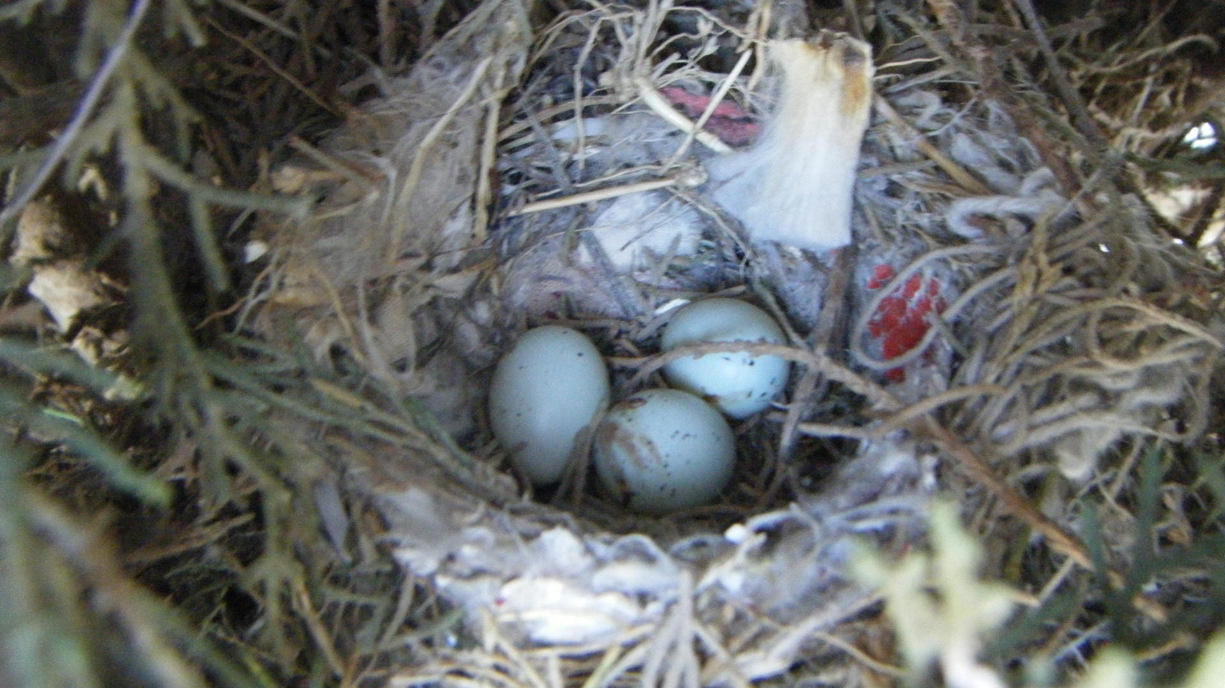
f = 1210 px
Measured in 3D, the distance from the white cigarette filter at <804, 146> to the speckled egg at <547, 398> is 4 cm.
The segment joining the spot at <903, 537> and the spot at <545, 102> has a length of 7 cm.
The picture puts the spot at <344, 165> at a depth of 13 cm.
The picture puts the white cigarette filter at <804, 146> at a depth of 14 cm.
Relative to the camera, the spot at <96, 223> sits at a depth of 12 cm.
Between the spot at <903, 537> and the spot at <545, 102>, the object deeper in the scene is the spot at <545, 102>.
Seen from the camera, the speckled egg at <547, 398> lies at a depth of 14 cm.
